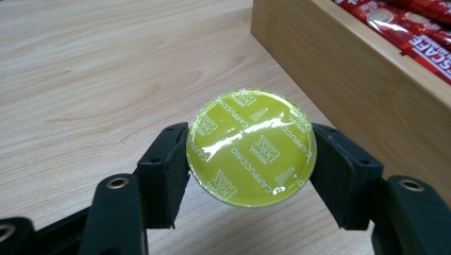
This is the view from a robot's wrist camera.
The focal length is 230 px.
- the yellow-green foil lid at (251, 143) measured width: 4.6 cm
